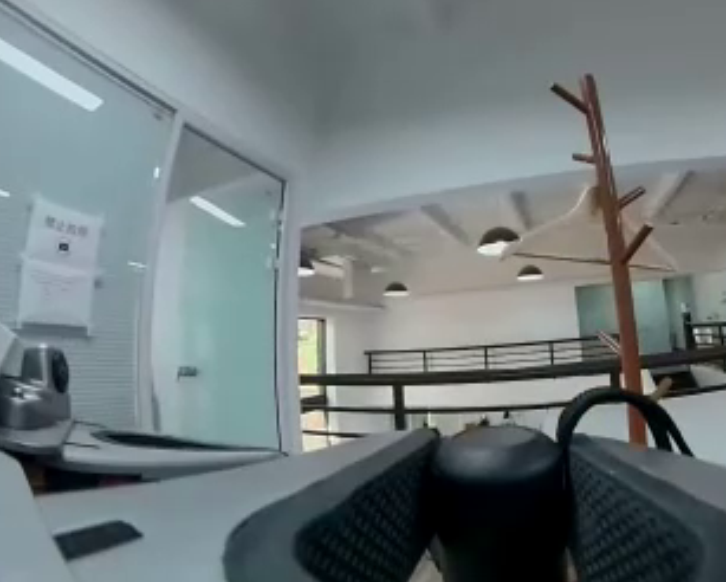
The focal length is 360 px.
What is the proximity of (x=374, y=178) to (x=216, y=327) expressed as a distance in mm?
1418

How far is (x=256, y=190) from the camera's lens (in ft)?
8.328

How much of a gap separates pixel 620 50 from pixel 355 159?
2.087m

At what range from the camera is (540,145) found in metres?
1.911

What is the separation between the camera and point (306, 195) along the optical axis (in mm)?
2783

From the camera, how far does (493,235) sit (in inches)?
137.68

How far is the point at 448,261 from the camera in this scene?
6616 millimetres

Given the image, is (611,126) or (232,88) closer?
(611,126)

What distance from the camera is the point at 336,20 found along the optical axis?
97.93 inches

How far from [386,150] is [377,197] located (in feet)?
1.218

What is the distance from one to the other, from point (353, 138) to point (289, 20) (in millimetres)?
1104

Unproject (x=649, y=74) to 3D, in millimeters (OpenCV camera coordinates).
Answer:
(1761, -1454, 1571)

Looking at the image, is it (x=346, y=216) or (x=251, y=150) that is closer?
(x=251, y=150)

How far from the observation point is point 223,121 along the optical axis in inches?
85.13

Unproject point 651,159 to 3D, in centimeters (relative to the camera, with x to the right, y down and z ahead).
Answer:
(161.6, -77.2, 152.0)

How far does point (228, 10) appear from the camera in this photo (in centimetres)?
209.9

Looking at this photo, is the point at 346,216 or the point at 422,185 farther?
the point at 346,216

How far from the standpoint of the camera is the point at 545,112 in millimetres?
1927

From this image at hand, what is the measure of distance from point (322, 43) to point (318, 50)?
0.072 m

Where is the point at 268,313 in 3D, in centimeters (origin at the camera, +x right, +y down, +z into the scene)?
(-63.5, 15.1, 253.4)

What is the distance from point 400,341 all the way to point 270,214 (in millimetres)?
4723
